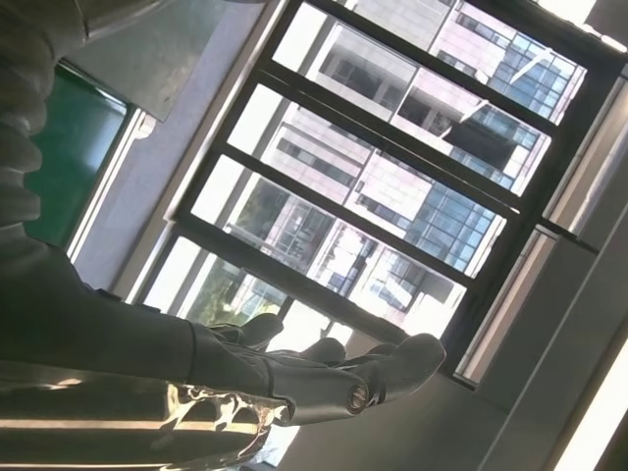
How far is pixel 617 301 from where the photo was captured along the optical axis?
2.14 metres

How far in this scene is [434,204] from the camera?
9.192 feet

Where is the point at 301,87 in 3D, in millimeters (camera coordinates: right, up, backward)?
(-81, 1006, -2896)

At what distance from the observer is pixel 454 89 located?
2.81m

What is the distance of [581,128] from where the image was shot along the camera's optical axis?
2611 millimetres

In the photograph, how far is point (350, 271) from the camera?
2824mm

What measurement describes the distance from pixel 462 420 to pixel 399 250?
42.95 inches

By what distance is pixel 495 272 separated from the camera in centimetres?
264.4

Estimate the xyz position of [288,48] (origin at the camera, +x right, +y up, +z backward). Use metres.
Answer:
(-0.168, 1.272, -2.893)

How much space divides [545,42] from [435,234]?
1438 mm

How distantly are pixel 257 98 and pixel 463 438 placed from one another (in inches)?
99.57

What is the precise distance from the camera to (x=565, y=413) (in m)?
2.09

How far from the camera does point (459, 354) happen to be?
259.2cm

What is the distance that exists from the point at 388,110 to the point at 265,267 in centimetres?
134.4

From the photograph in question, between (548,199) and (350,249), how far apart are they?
4.244ft

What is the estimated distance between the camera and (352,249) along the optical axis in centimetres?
283.5

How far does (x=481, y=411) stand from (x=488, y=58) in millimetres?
2239

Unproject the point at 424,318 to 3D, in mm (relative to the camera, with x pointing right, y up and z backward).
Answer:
(722, -542, -2725)
